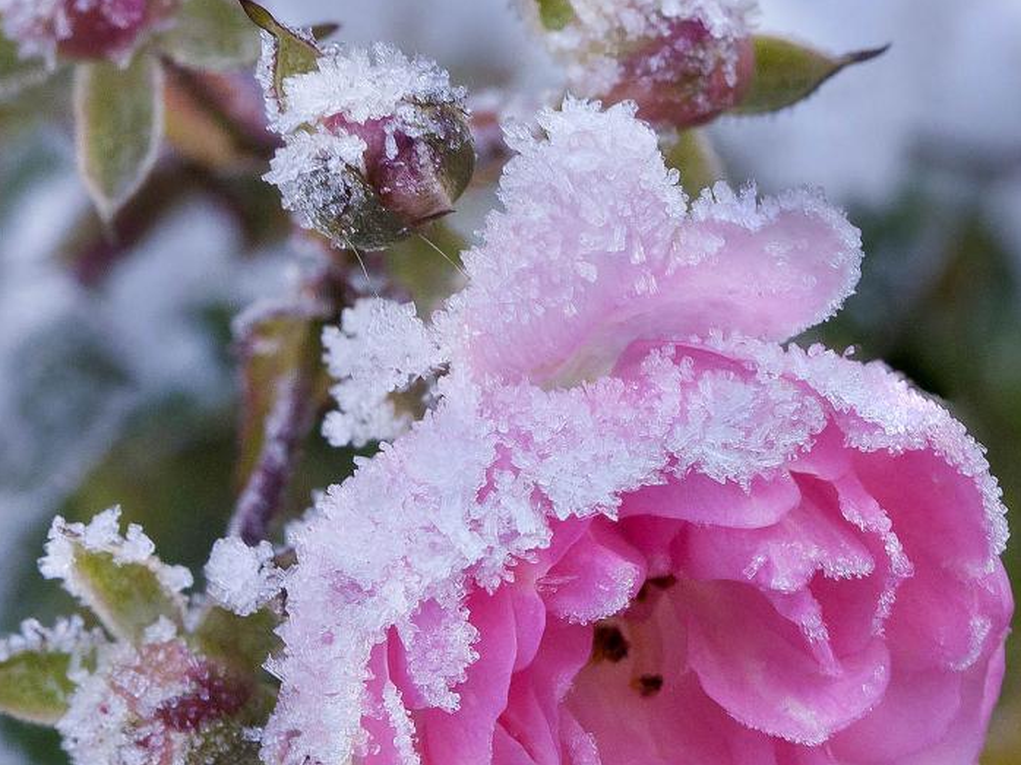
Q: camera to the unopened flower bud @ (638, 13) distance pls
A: 13.3cm
